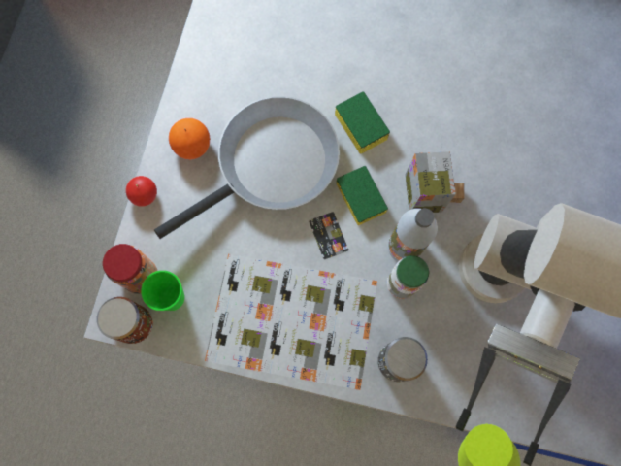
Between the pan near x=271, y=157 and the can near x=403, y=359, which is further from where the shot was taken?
the pan

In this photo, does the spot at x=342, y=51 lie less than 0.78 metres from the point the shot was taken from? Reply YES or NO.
NO

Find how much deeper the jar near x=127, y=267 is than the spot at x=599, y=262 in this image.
~0.39 metres

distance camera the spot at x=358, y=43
~1.34 metres

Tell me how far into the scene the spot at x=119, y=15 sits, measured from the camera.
~2.23 metres

